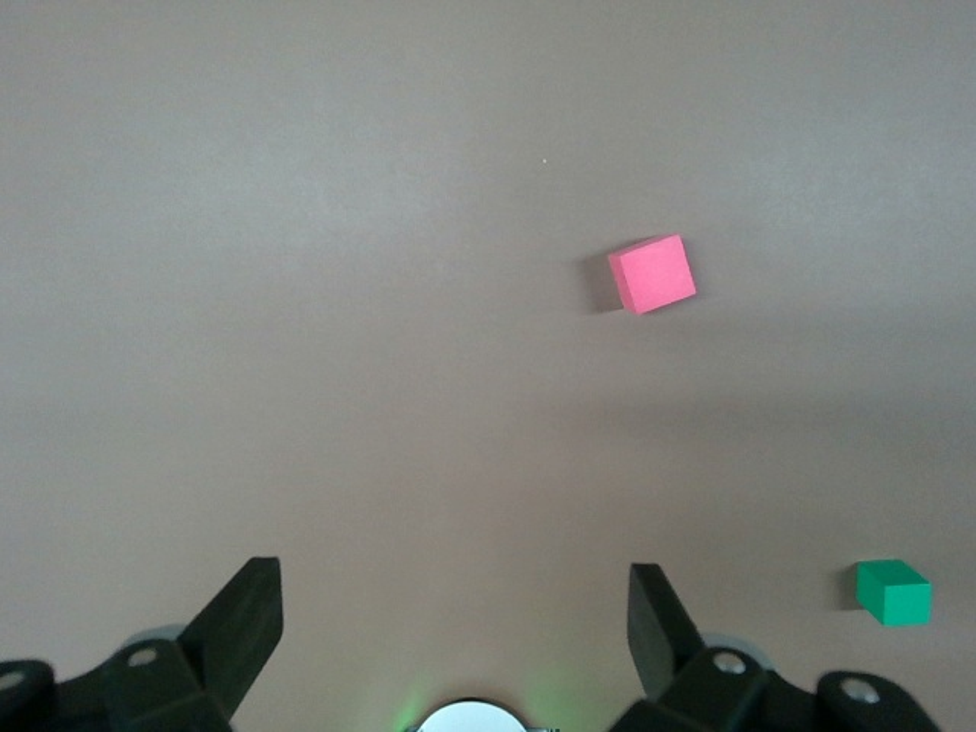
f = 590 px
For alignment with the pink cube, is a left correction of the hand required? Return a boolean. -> false
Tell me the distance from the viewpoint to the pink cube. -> In camera coordinates, the pink cube has a depth of 55.5 cm.
